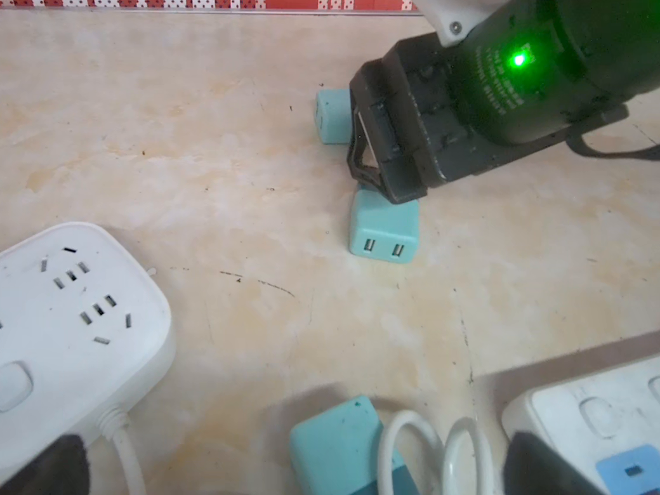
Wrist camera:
To reach the small charger at (330,466), how far do I go left or right, up or down, forward or back? (in mm) Positive means left and up and forward. Write "None" for anything that's not in the picture.
(-16, -76, 52)

